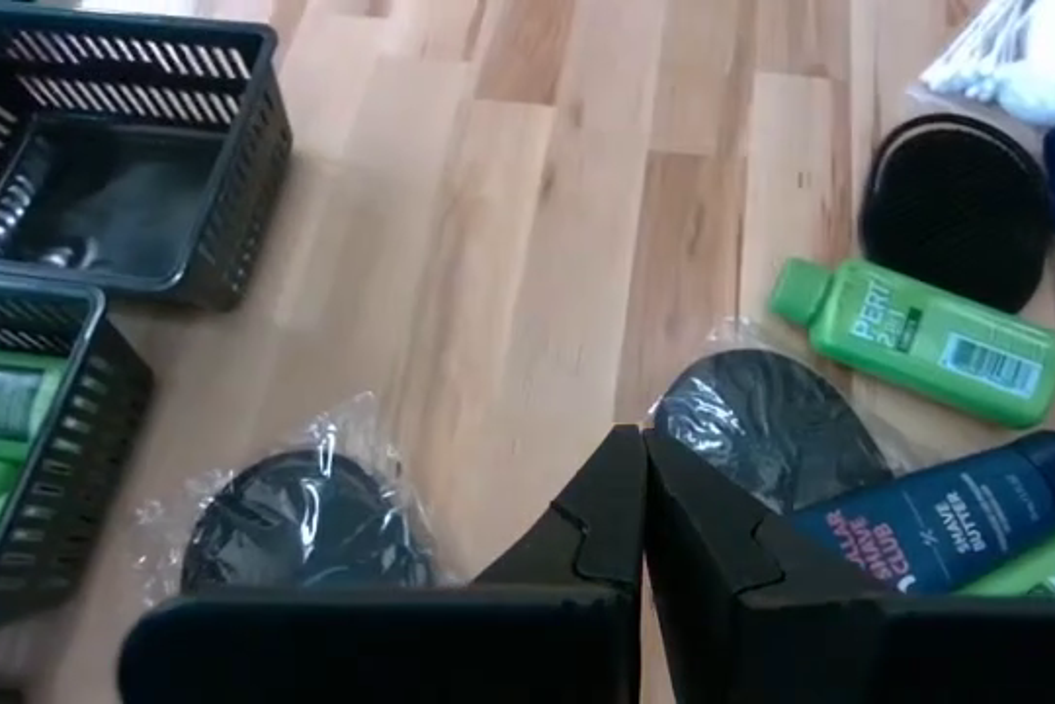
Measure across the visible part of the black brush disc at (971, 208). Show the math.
Actual size: about 7.5 cm
Edge pixels: (870, 172), (1050, 237)
Size in the image = sqrt((1050 - 870)^2 + (237 - 172)^2) = 191 px
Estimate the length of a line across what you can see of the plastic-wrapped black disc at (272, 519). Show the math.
Actual size: about 7.4 cm
Edge pixels: (198, 521), (407, 516)
Size in the image = sqrt((407 - 198)^2 + (521 - 516)^2) = 209 px
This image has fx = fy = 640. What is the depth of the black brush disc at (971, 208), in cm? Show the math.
Depth = focal length * actual size / size in the image = 640 * 7.5 / 191 = 25.1 cm
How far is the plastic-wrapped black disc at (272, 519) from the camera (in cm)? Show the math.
Depth = focal length * actual size / size in the image = 640 * 7.4 / 209 = 22.7 cm
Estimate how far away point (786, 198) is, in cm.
26.8
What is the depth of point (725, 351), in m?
0.238
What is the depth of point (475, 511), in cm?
22.7
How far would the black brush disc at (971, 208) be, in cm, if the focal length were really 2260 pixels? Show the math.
Depth = focal length * actual size / size in the image = 2260 * 7.5 / 191 = 88.7 cm
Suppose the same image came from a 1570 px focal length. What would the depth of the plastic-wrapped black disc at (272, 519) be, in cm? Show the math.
Depth = focal length * actual size / size in the image = 1570 * 7.4 / 209 = 55.6 cm
